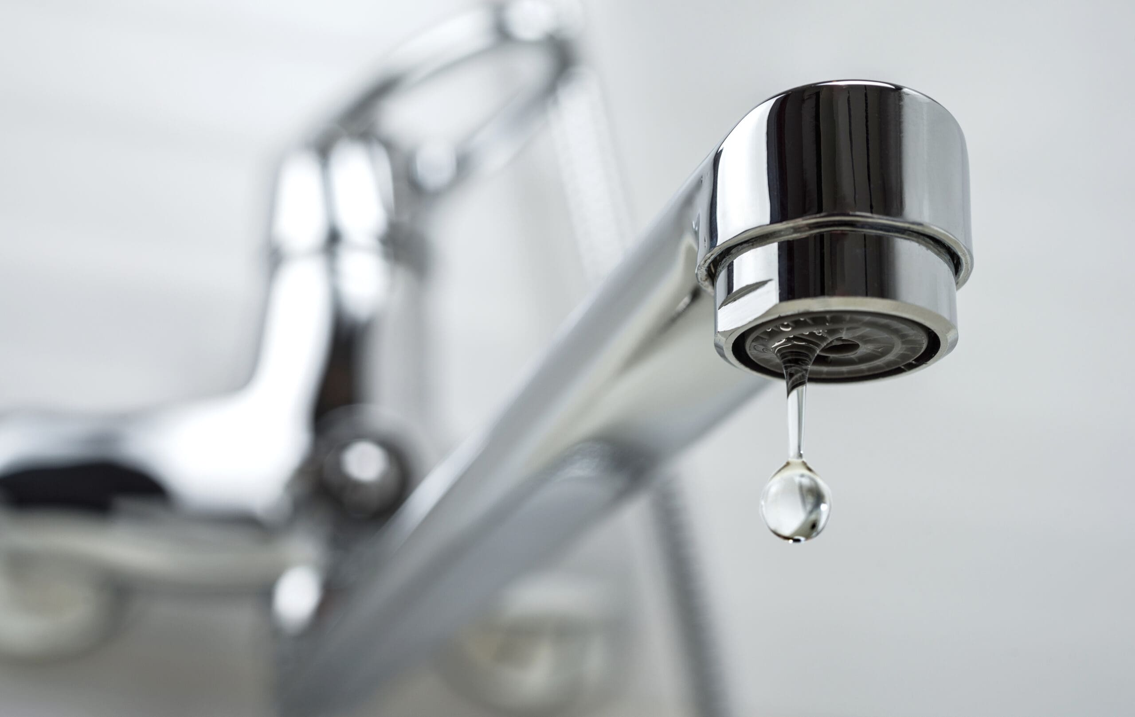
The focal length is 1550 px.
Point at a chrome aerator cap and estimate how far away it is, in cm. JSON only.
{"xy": [838, 230], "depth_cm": 14.1}
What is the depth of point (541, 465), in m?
0.20
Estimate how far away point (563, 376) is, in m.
0.18
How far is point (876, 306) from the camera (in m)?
0.14
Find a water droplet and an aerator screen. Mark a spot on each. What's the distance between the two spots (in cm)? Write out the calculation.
Water droplet: at (797, 479), depth ≈ 15.3 cm
Aerator screen: at (842, 345), depth ≈ 15.2 cm
Difference across the image ≈ 1.4 cm
Depth difference = 15.3 - 15.2 = 0.1 cm
Total distance = √(difference across the image² + depth difference²) = √(1.4² + 0.1²) = 1.4 cm
